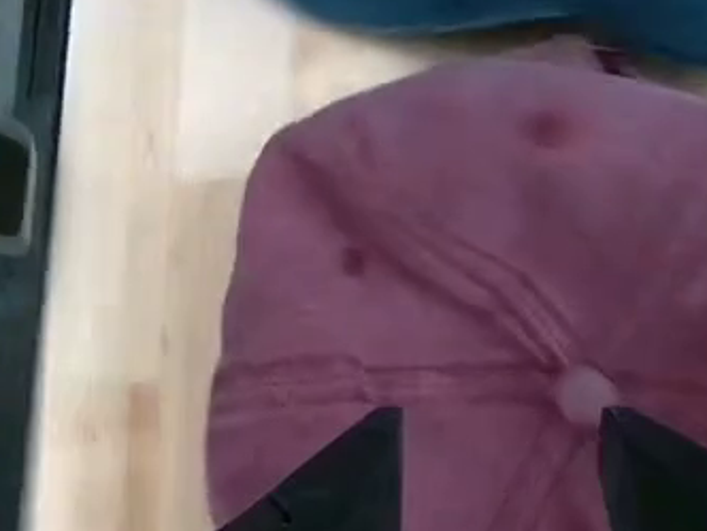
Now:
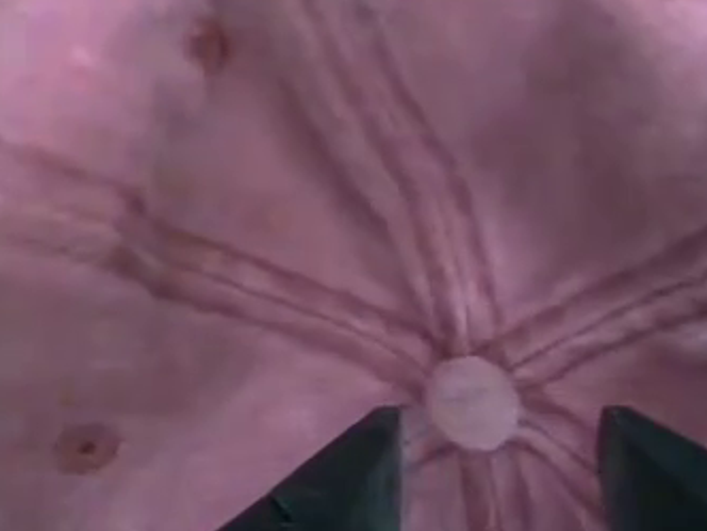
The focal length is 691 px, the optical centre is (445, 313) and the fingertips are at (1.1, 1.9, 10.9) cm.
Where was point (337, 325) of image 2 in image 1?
[488, 384]
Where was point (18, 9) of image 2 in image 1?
[271, 296]
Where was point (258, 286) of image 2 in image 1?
[433, 382]
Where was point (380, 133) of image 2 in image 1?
[464, 268]
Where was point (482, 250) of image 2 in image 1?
[551, 306]
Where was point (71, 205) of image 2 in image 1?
[329, 376]
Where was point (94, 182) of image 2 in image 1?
[334, 360]
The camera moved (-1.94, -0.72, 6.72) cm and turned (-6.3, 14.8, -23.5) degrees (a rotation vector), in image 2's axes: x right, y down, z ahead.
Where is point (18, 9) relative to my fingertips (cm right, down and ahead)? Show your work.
Match in image 1: (271, 296)
Lens distortion: small
Without the rotation = (271, 296) rotated by (6.3, -14.8, 23.5) degrees = (105, 100)
Shift in y = 100 − 9 = 91 px
Pixels from centre = 100 − 313 = -213 px
Depth = (focal length × move down − pixels from centre × move ahead) ÷ shift = (691 × (-0.72) − (-213) × 6.72) ÷ 91 = (-497.52 − (-1431.36)) ÷ 91 = 933.84 ÷ 91 = 10.3 cm
Right of the camera = (x − centre x) × depth ÷ focal length = (18 − 445) × 10.3 ÷ 691 = -6.4 cm
Down from the camera = (y − centre y) × depth ÷ focal length = (9 − 313) × 10.3 ÷ 691 = -4.5 cm
Offset = (right, down, depth) − fingertips = (-6.4, -4.5, 10.3) − (1.1, 1.9, 10.9) = (-7.5, -6.4, -0.6) cm
Between the fingers? no
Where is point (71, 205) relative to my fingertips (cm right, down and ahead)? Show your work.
Match in image 1: (329, 376)
Lens distortion: small
Without the rotation = (329, 376) rotated by (6.3, -14.8, 23.5) degrees = (136, 209)
Shift in x = 136 − 71 = 65 px
Pixels from centre = 136 − 445 = -309 px
Depth = (focal length × move right − pixels from centre × move ahead) ÷ shift = (691 × (-1.94) − (-309) × 6.72) ÷ 65 = (-1340.54 − (-2076.48)) ÷ 65 = 735.94 ÷ 65 = 11.3 cm
Right of the camera = (x − centre x) × depth ÷ focal length = (71 − 445) × 11.3 ÷ 691 = -6.1 cm
Down from the camera = (y − centre y) × depth ÷ focal length = (205 − 313) × 11.3 ÷ 691 = -1.8 cm
Offset = (right, down, depth) − fingertips = (-6.1, -1.8, 11.3) − (1.1, 1.9, 10.9) = (-7.2, -3.7, 0.4) cm
Between the fingers? no
